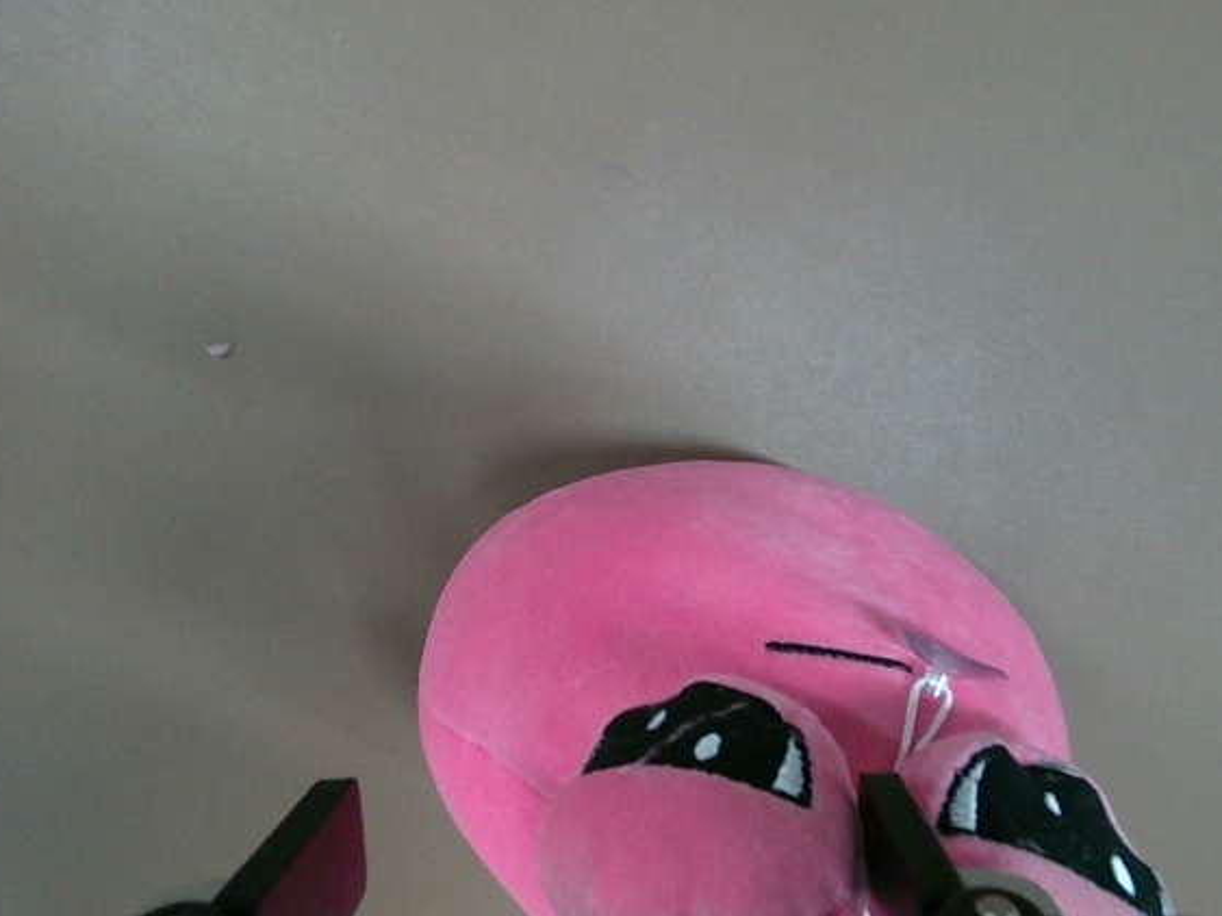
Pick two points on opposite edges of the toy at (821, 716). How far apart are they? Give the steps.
True span ≈ 16.9 cm
Opposite edges: (442, 790), (1049, 673)
Span in pixels = sqrt((1049 - 442)^2 + (790 - 673)^2) = 618 px
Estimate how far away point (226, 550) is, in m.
0.30
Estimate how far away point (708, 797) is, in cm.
13.2
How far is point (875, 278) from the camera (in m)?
0.29
